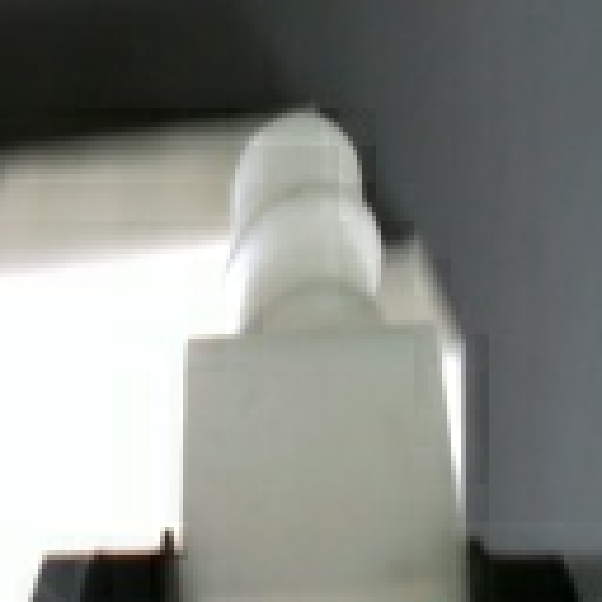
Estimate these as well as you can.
Q1. Give the 3D distance separating point <430, 68> and point <72, 256>. Tell me briefly.
A1. Between point <430, 68> and point <72, 256>, the distance is 0.085 m.

Q2. From where this photo was taken, how far away is point <152, 430>? Tell me briefly.
A2. In this image, the depth of point <152, 430> is roughly 0.167 m.

Q3. Roughly how far is point <2, 110> from point <152, 430> in the actual scene? Tell me briefly.
A3. From point <2, 110> to point <152, 430> it is 0.052 m.

Q4. Let me know the depth of point <16, 101>. Tell me briefly.
A4. The distance from the camera to point <16, 101> is 0.159 m.

Q5. Answer this for the image: point <72, 256> closer to the camera than point <472, 275>?
A5. Yep.

Q6. What's the camera depth reading for point <2, 110>? Tell me briefly.
A6. The estimated depth of point <2, 110> from the camera is 0.159 m.

Q7. does point <185, 129> sit further than 0.1 m away from the lens
A7. Yep.

